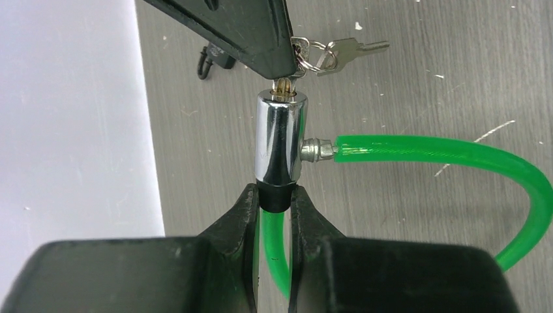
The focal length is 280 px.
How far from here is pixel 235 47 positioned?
10.3cm

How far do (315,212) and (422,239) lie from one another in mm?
250

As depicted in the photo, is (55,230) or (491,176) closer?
(491,176)

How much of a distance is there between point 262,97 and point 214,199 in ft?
1.418

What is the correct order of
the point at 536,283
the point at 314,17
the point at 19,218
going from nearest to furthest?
the point at 536,283, the point at 314,17, the point at 19,218

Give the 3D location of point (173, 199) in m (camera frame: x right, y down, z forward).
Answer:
(-0.226, 0.089, 0.616)

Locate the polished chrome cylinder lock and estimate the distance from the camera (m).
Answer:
(280, 140), 0.120 m

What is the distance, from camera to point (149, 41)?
2.000 feet

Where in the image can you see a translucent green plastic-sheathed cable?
[443,151]

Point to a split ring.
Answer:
(308,64)

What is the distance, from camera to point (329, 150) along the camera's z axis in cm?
12.6

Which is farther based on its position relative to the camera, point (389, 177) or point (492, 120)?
point (389, 177)

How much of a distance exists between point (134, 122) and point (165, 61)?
0.164m

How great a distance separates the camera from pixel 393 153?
4.95 inches

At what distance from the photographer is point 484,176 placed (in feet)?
0.844

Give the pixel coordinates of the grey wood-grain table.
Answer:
(425, 212)

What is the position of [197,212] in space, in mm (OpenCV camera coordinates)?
(-158, 108, 563)

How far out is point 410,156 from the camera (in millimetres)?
127

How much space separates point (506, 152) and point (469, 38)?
0.172 m

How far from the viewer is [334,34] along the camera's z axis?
0.336 metres

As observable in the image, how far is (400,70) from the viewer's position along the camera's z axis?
294mm
